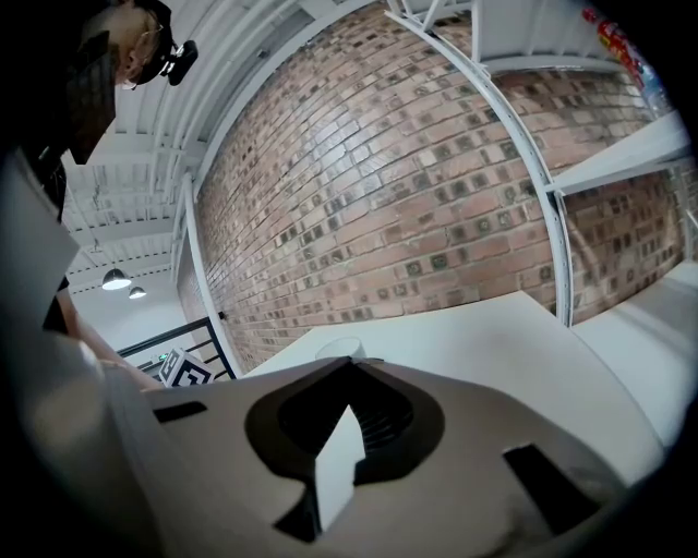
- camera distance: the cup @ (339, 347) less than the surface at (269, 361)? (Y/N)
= Y.
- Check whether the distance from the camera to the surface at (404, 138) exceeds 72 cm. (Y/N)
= N.
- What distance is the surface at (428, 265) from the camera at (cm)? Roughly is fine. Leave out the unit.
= 47
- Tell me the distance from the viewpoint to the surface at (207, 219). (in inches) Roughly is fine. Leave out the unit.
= 51
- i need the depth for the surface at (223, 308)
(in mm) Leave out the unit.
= 1468
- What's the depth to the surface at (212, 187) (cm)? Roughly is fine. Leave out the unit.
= 115
